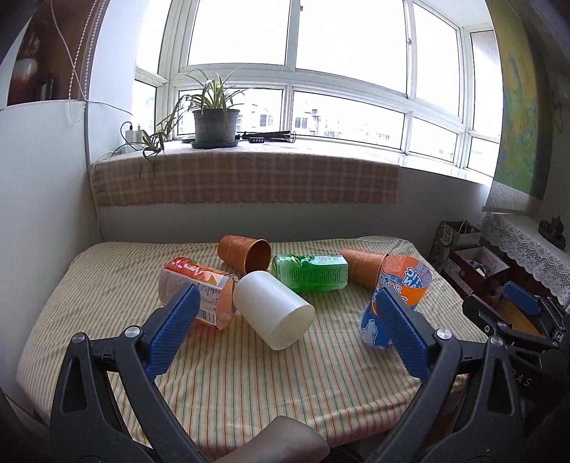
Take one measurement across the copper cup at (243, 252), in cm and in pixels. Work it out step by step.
True size ≈ 6.3 cm
Endpoints: (241, 273), (246, 237)
Size in the image = √((246 − 241)² + (273 − 237)²) = 36 px
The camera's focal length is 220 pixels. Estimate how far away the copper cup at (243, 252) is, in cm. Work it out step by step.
Depth = focal length × true size / size in the image = 220 × 6.3 / 36 = 38.5 cm
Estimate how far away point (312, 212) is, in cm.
59.9
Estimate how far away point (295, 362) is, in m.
0.233
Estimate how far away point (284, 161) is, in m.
0.531
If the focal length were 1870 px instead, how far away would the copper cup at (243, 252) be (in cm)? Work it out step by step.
Depth = focal length × true size / size in the image = 1870 × 6.3 / 36 = 327.2 cm
